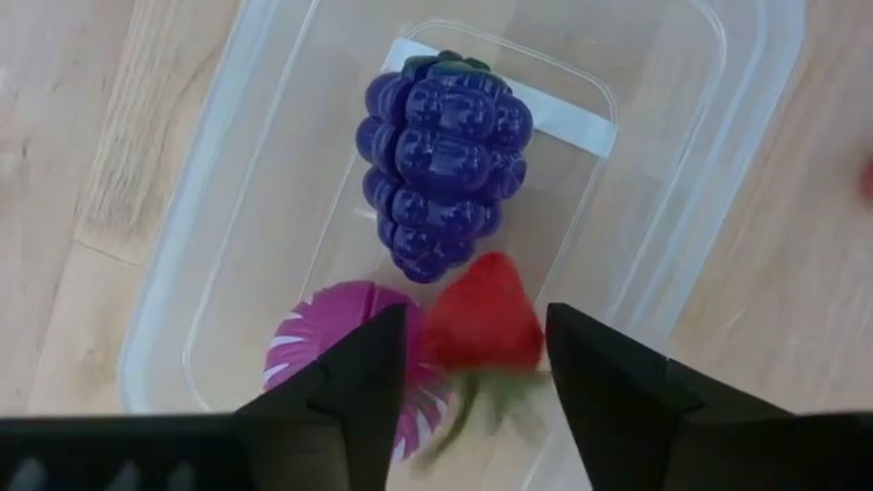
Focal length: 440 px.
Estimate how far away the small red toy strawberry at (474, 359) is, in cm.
12.0
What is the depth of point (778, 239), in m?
0.14
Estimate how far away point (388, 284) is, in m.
0.16
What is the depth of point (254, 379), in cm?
16.8
